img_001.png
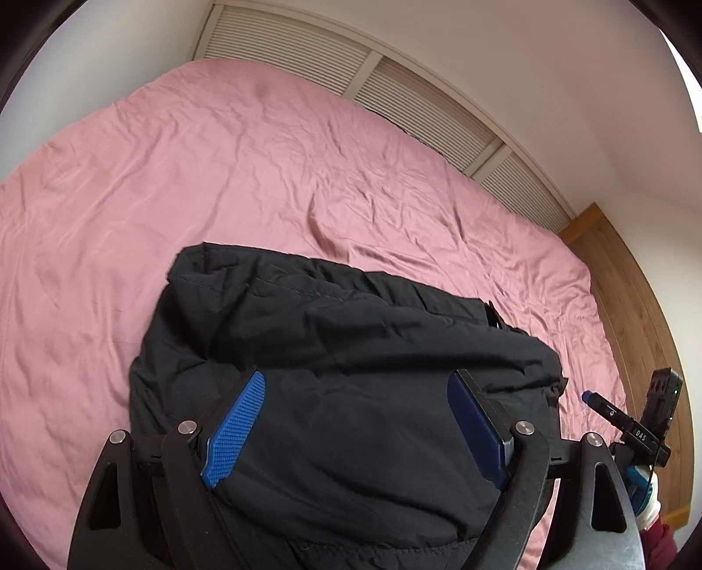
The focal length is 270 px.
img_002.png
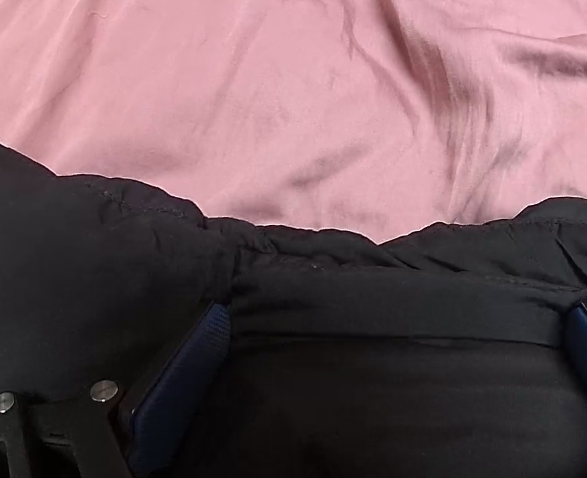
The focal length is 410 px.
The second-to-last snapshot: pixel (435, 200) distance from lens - 668 millimeters
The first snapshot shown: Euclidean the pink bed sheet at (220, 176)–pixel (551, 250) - 1152 millimeters
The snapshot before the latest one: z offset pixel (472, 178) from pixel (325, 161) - 647 millimeters
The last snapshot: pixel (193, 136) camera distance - 163 millimeters
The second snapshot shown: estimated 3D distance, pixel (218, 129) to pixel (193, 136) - 11 millimeters
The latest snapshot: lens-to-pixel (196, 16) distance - 174 millimeters
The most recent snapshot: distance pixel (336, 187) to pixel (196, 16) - 110 millimeters
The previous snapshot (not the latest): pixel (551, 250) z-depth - 891 millimeters
